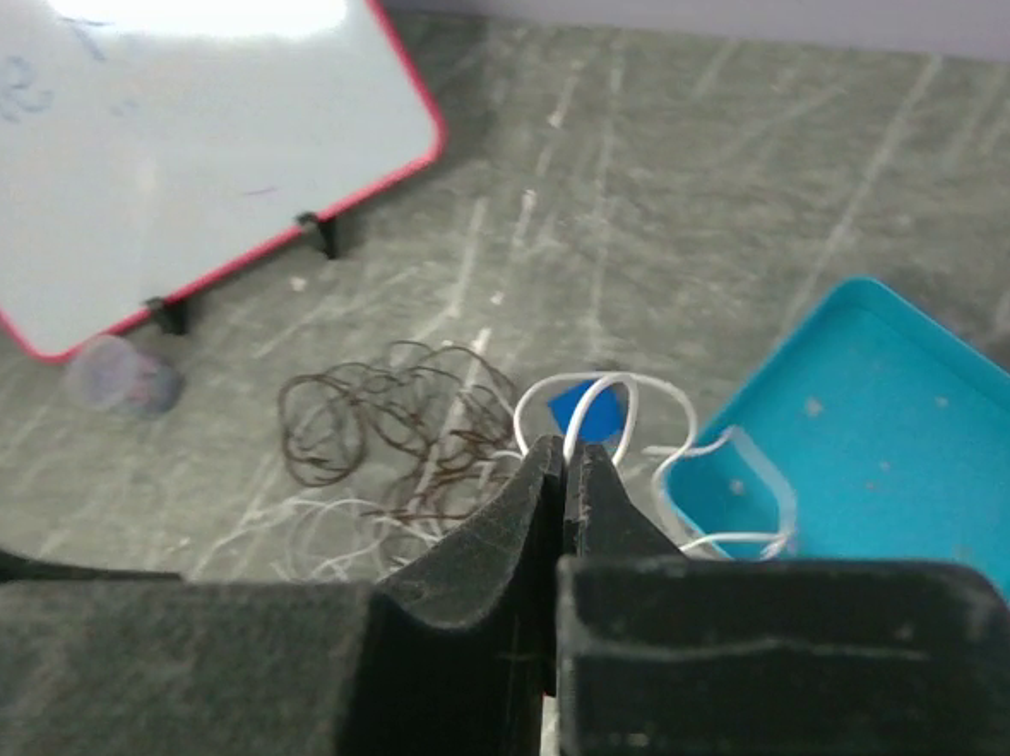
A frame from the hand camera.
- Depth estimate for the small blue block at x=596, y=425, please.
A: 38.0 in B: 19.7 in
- B: 19.7 in
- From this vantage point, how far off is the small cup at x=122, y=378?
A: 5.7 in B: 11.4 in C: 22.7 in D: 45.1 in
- C: 22.7 in
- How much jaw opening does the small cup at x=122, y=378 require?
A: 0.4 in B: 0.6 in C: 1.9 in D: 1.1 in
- C: 1.9 in
